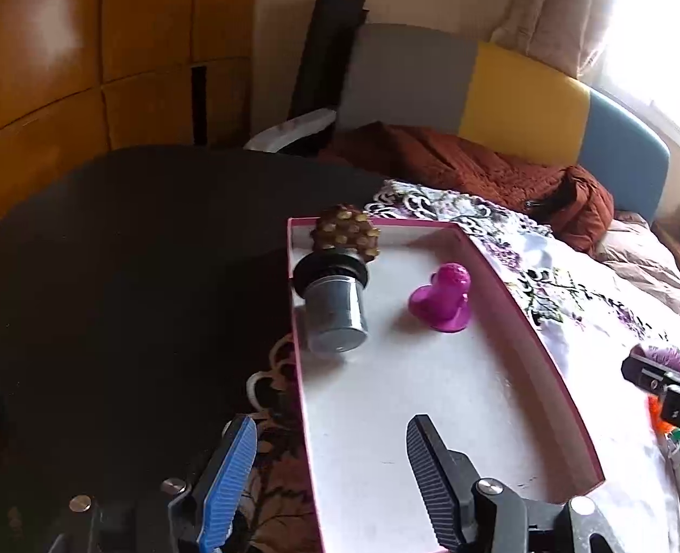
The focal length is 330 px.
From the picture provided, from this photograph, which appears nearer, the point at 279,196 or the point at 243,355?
the point at 243,355

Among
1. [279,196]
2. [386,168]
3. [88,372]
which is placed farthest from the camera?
[386,168]

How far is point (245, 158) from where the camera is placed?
541 millimetres

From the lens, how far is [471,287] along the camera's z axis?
31.7 centimetres

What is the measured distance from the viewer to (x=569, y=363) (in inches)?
10.28

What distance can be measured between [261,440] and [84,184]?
578 mm

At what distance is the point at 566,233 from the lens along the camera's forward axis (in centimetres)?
63.2

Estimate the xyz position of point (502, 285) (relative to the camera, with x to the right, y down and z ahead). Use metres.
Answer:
(0.149, 0.004, 0.282)

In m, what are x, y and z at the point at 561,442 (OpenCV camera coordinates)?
(0.167, 0.115, 0.185)

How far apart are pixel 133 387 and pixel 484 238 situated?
416 millimetres

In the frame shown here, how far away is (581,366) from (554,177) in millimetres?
639

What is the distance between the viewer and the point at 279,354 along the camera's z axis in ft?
0.763

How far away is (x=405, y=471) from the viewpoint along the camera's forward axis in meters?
0.171

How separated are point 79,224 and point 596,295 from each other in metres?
0.726

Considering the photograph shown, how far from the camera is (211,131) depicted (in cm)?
114.3

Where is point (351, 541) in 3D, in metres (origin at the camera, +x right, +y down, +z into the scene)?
(0.007, 0.138, 0.135)

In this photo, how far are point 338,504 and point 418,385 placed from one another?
10.2 centimetres

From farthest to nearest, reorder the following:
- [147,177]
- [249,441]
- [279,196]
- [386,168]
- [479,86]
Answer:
[479,86], [386,168], [147,177], [279,196], [249,441]

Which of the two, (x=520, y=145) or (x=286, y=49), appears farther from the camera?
(x=286, y=49)

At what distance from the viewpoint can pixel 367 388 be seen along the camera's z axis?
21.7cm

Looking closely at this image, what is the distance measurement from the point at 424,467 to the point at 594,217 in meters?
0.812

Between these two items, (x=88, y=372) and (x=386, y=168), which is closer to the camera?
(x=88, y=372)

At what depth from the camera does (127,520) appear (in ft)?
0.175
